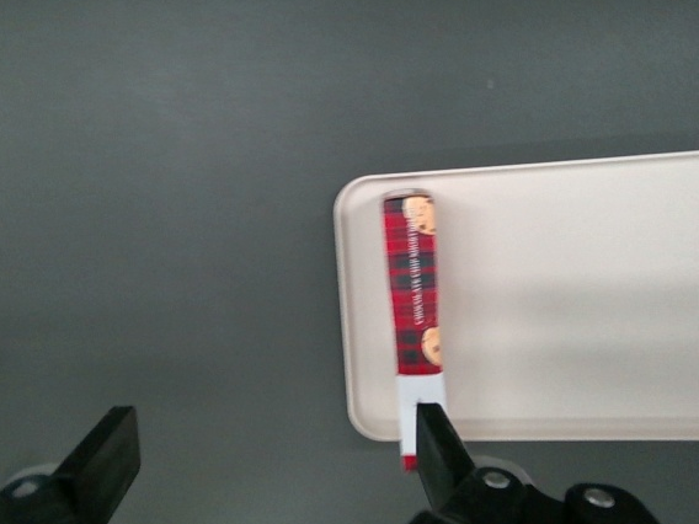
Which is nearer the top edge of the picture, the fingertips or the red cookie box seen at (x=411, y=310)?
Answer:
the red cookie box seen at (x=411, y=310)
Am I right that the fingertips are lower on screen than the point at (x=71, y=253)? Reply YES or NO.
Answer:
YES
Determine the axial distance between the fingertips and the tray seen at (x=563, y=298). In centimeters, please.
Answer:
25.9 cm
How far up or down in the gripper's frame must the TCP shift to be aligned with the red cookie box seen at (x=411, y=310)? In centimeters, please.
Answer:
2.8 cm down
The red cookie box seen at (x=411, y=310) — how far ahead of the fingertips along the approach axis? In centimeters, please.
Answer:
21.0 cm
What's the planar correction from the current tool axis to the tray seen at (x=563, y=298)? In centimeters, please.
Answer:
24.1 cm right, then 3.1 cm down
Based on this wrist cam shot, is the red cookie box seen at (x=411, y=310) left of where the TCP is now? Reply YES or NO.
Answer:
NO
